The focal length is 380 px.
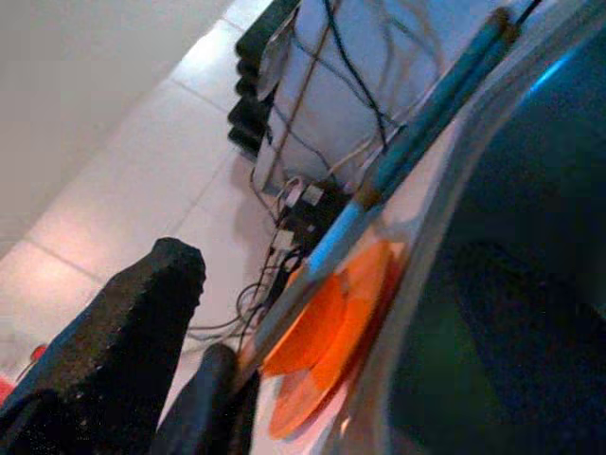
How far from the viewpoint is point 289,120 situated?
26.51 inches

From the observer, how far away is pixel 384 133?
1.852 feet

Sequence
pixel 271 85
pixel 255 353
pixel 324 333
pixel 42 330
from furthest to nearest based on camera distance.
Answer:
pixel 42 330 → pixel 271 85 → pixel 324 333 → pixel 255 353

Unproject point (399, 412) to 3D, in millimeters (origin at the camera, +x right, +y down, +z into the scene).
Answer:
(64, 122, 240)

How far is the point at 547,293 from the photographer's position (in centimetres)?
7.6

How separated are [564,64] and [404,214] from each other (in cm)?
19.8

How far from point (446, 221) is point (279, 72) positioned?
1.171 feet

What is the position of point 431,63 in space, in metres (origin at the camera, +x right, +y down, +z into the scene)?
(0.158, -0.190, 0.451)

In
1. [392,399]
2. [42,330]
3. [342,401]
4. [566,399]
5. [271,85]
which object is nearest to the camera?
[566,399]

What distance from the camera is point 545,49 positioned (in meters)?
0.309

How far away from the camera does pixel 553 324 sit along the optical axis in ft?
0.232

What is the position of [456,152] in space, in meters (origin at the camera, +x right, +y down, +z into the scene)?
(0.157, -0.069, 0.375)

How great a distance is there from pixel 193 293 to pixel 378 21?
17.22 inches

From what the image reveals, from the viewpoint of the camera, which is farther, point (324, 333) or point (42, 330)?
point (42, 330)

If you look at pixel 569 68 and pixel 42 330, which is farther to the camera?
pixel 42 330

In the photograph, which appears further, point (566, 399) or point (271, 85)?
point (271, 85)

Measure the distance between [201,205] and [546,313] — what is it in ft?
3.080

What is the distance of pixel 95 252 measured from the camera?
0.903 meters

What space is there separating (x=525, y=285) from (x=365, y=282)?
0.323 m

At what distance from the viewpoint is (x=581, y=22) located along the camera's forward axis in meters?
0.279

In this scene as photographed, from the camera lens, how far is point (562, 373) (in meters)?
0.065

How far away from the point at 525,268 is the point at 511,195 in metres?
0.273

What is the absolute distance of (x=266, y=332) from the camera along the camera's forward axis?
0.303 feet
